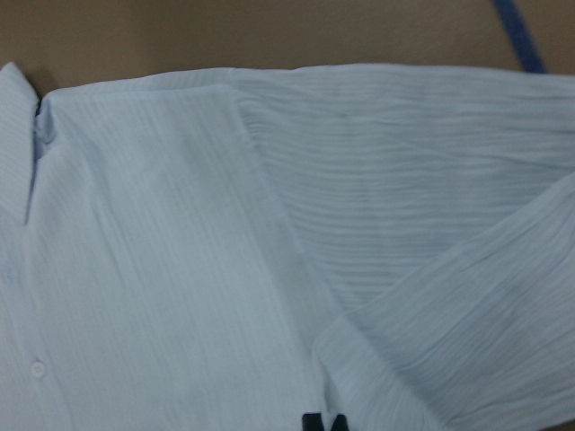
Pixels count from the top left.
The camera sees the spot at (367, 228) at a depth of 249 mm.
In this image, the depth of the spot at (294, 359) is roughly 260 mm.
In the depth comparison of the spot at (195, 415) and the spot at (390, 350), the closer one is the spot at (390, 350).
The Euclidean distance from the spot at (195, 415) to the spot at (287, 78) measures 233 mm.
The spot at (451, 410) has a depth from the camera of 239 mm.
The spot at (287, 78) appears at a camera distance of 261 mm.
